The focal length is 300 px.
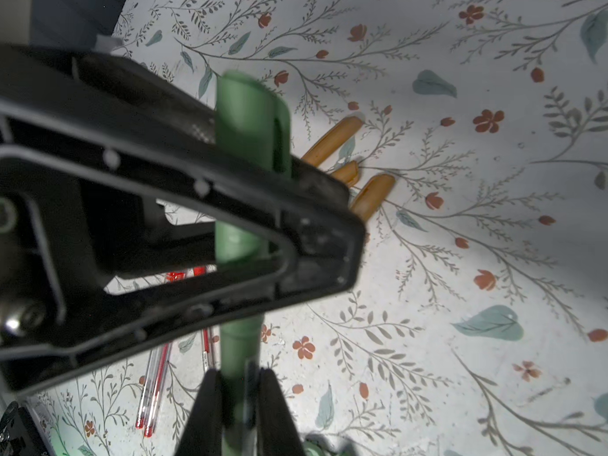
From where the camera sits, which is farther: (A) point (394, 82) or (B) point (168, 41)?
(B) point (168, 41)

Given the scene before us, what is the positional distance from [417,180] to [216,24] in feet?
0.937

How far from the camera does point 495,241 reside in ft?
0.717

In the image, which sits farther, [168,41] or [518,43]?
[168,41]

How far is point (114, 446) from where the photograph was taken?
281 mm

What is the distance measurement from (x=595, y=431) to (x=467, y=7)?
0.261 metres

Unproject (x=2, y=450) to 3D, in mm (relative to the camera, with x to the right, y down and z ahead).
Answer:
(-390, 272, 319)

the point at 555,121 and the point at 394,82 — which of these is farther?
the point at 394,82

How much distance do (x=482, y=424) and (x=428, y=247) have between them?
0.101m

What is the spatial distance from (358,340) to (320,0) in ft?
0.957

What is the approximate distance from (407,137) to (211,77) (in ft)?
0.728

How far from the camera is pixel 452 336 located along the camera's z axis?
216mm

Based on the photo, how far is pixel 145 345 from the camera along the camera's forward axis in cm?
7.0

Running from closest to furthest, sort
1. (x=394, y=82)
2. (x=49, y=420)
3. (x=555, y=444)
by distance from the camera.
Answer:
(x=555, y=444) → (x=394, y=82) → (x=49, y=420)

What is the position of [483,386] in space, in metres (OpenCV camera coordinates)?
(0.104, 0.089, 0.207)

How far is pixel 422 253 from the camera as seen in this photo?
9.02 inches

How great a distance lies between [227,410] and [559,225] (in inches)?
8.63

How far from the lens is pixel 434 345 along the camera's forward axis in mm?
218

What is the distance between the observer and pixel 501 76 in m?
0.234

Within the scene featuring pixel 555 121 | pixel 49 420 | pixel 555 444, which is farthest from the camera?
pixel 49 420

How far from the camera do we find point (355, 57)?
27.1 centimetres

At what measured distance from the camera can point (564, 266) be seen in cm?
20.7

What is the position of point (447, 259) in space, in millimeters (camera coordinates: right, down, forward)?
(93, 19, 224)
